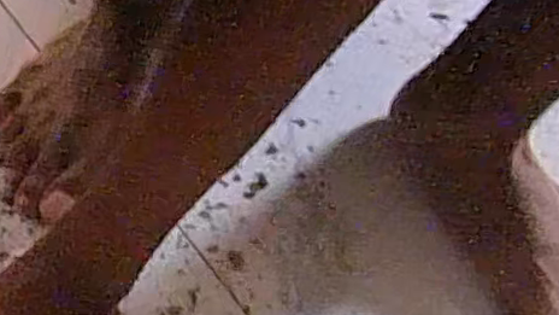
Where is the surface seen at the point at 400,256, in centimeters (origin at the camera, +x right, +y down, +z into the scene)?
(7.2, 5.9, 44.2)

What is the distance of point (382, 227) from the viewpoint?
1.485ft

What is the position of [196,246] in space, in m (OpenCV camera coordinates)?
(-0.051, 0.055, 0.439)

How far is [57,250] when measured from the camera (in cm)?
39.5

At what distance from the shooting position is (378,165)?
0.47 meters

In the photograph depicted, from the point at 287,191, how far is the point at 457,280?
0.12 meters

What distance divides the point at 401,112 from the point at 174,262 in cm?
17.4

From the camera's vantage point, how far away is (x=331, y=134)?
517 millimetres

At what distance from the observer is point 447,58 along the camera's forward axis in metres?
0.45

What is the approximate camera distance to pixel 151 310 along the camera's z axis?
1.333 ft

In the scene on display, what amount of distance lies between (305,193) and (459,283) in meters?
0.11

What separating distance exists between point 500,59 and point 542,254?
11.6 centimetres

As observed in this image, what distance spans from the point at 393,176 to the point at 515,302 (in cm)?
10.1

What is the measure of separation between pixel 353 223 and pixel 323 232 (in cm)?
1.9

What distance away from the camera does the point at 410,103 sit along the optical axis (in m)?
0.47

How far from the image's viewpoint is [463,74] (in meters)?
0.44

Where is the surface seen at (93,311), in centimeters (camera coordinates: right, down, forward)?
(-10.1, 8.4, 38.2)

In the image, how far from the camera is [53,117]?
1.491 feet
